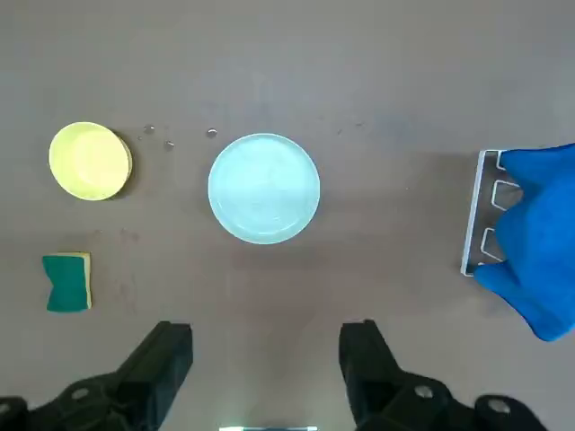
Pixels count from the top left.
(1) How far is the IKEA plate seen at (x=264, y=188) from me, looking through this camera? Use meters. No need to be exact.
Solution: About 0.59 m.
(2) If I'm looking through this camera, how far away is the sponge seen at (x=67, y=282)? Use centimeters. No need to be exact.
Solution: About 60 cm.
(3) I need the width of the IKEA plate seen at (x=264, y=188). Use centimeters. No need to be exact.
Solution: About 18 cm.
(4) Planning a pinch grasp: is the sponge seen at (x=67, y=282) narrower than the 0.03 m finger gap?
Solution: Nope.
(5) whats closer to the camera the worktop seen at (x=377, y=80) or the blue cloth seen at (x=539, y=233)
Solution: The blue cloth.
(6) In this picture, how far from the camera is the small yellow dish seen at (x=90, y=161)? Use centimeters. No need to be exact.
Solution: About 56 cm.
